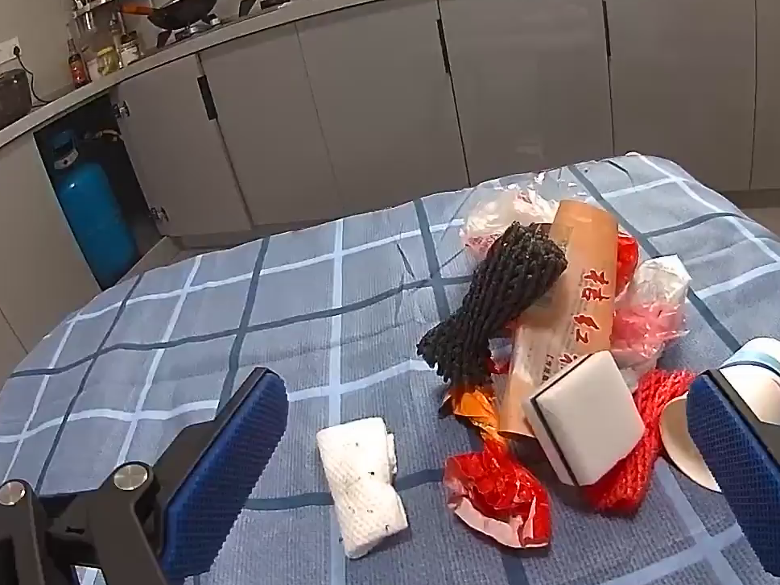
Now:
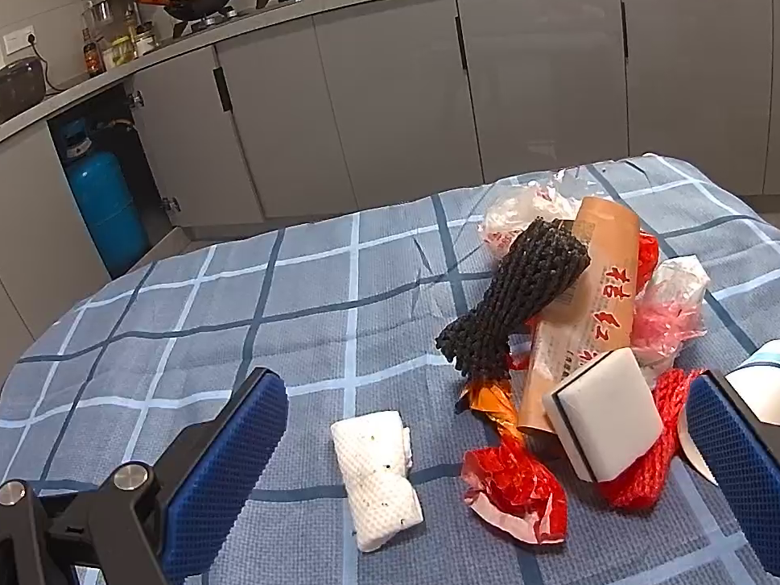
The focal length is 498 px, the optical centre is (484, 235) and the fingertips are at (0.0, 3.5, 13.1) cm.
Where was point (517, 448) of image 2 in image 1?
[500, 452]
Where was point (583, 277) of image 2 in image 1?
[562, 280]
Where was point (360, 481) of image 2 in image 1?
[346, 488]
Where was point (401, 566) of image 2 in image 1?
[388, 571]
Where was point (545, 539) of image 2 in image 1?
[529, 543]
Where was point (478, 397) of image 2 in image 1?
[461, 402]
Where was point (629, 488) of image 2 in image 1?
[611, 491]
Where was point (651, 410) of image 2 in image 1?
[632, 412]
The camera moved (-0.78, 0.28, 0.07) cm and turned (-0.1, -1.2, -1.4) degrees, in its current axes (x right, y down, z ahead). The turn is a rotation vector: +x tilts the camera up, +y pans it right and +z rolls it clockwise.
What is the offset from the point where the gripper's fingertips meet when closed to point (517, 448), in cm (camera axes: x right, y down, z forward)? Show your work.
Same point in image 1: (500, 452)
Lens distortion: too large to triangulate
Depth ≈ 28.3 cm
Right of the camera ≈ 2.0 cm
Down from the camera ≈ 13.0 cm
Offset = (right, down, depth) - fingertips = (2.0, 13.0, 28.3) - (0.0, 3.5, 13.1) = (2.0, 9.5, 15.2) cm
If I closed now, would that point be between the fingertips? no
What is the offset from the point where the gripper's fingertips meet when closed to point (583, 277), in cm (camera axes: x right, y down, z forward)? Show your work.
Same point in image 1: (562, 280)
Lens distortion: too large to triangulate
Depth ≈ 30.6 cm
Right of the camera = (x - centre x) · depth / focal length = (583 - 484) · 30.6 / 498 = 6.1 cm
Down from the camera = (y - centre y) · depth / focal length = (277 - 235) · 30.6 / 498 = 2.6 cm
Offset = (right, down, depth) - fingertips = (6.1, 2.6, 30.6) - (0.0, 3.5, 13.1) = (6.1, -0.9, 17.5) cm
If I closed now, would that point be between the fingertips? no
